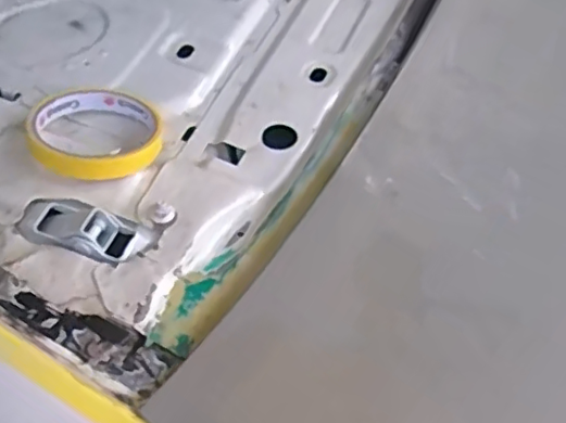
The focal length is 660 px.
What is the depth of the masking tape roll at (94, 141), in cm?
43.5
